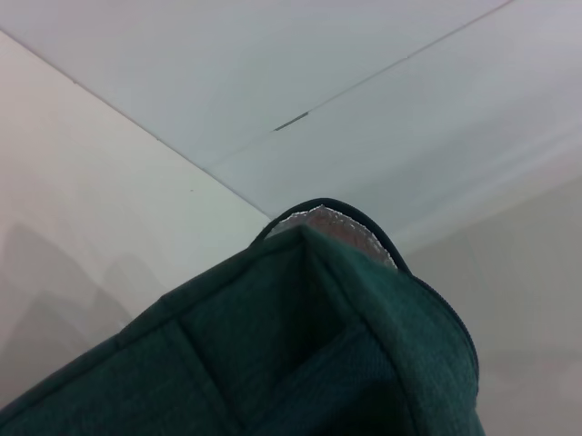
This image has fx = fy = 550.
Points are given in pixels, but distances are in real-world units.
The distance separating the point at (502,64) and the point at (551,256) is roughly 91.6 cm.
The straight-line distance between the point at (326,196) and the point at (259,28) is 45.5 cm.
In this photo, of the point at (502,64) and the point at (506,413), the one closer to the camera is the point at (502,64).
